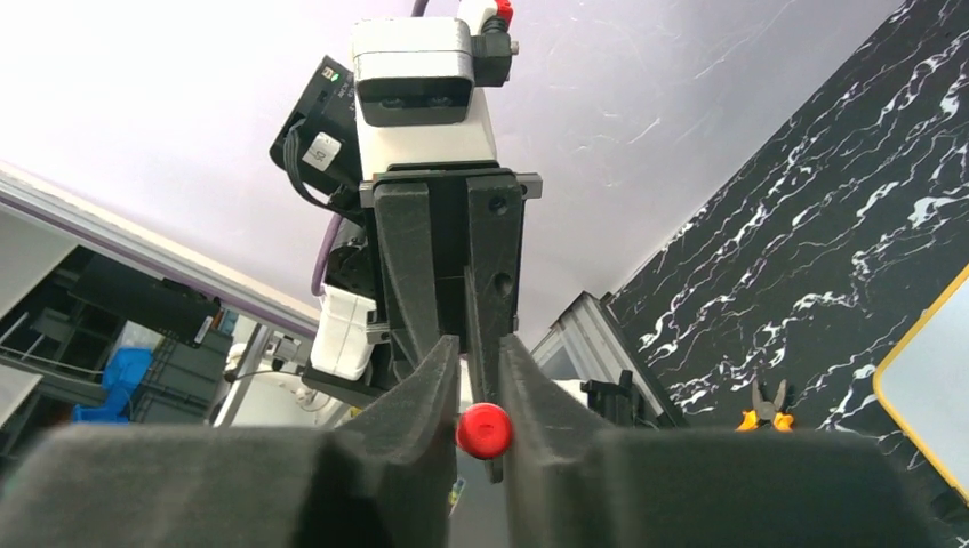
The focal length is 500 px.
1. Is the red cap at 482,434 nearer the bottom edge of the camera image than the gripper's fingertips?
yes
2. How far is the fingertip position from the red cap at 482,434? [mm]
56 millimeters
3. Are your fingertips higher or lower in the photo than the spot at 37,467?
higher
